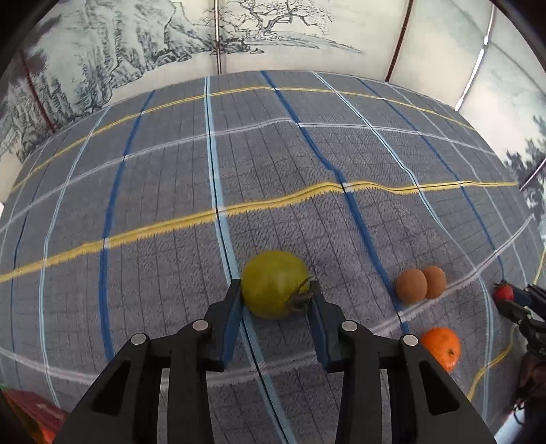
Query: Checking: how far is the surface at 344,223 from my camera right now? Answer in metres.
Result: 0.148
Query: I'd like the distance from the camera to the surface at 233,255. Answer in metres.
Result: 0.138
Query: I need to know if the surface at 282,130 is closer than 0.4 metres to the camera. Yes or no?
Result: Yes.
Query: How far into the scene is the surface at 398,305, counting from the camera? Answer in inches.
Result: 4.9
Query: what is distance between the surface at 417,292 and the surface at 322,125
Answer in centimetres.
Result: 20.2
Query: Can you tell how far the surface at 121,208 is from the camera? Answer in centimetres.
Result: 15.0
